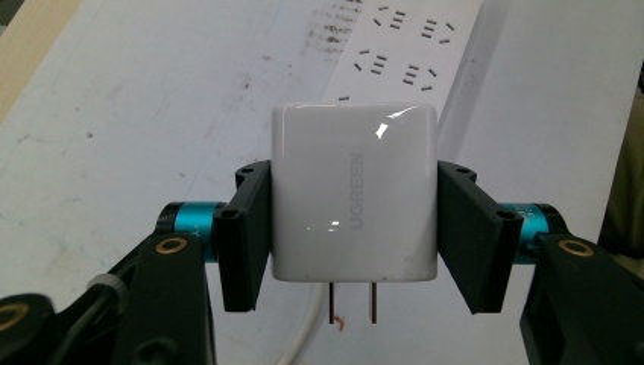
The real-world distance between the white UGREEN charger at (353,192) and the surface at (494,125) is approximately 22 cm.
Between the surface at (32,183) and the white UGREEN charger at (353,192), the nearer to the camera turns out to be the white UGREEN charger at (353,192).
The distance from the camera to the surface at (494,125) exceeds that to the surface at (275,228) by 17 cm.
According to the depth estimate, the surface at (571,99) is 25 cm from the camera.
